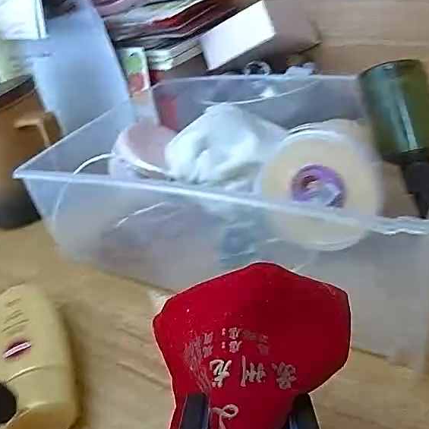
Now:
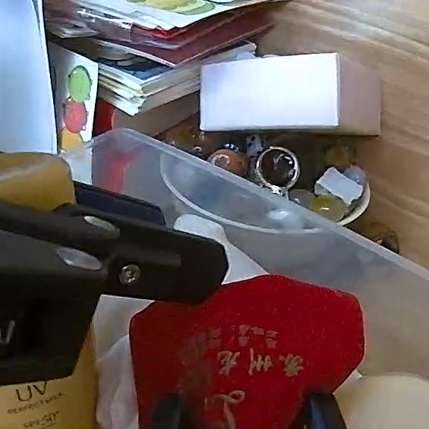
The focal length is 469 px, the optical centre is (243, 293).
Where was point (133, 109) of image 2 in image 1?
[168, 66]
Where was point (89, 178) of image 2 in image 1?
[154, 113]
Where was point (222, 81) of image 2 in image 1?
[212, 39]
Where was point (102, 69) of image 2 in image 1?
[147, 52]
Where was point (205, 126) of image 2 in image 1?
[211, 67]
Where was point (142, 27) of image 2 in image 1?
[158, 21]
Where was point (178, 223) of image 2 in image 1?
[208, 112]
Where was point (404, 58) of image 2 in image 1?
out of view
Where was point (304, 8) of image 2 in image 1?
out of view
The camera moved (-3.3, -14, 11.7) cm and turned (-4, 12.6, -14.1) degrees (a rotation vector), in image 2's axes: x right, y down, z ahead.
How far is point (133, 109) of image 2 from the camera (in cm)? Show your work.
Same point in image 1: (168, 66)
Lens distortion: too large to triangulate
Depth by eye: about 19.6 cm
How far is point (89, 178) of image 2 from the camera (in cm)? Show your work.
Same point in image 1: (154, 113)
Lens distortion: too large to triangulate
Depth by eye: about 20.2 cm
